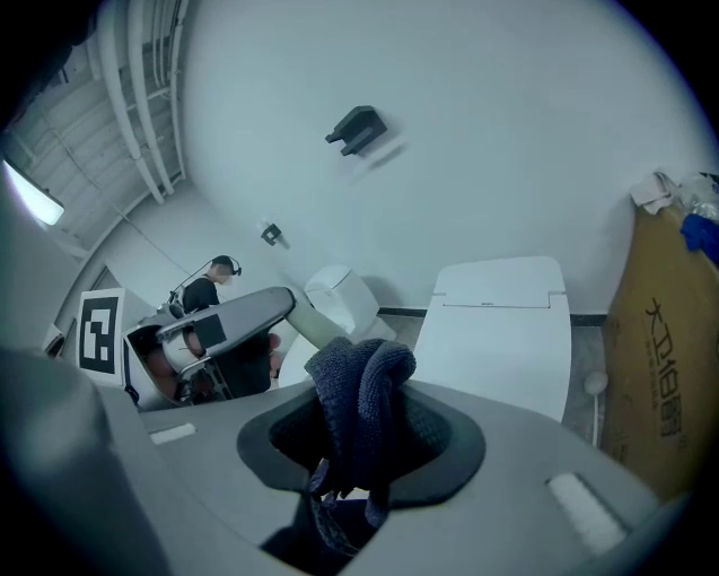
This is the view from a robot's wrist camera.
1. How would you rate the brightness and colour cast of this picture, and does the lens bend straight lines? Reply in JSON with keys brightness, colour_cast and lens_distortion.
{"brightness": "moderate", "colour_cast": "cool bluish-green", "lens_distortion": true}
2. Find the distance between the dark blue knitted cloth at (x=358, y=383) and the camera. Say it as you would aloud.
Eight centimetres
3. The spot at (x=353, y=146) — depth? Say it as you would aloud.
Forty-eight centimetres
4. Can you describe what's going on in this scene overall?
A gripper holds a bunched-up dark textile in a room with pale walls, where white toilets stand along the wall and a large cardboard box sits on the right. On the left, a person in dark clothing wearing a headset is near another gripper device with a black-and-white square marker. Pipes and a bright light can be seen overhead.
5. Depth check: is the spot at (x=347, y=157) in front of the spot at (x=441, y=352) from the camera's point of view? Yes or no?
No
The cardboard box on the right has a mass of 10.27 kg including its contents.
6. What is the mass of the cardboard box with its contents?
The cardboard box has a mass of 10.27 kg including its contents.
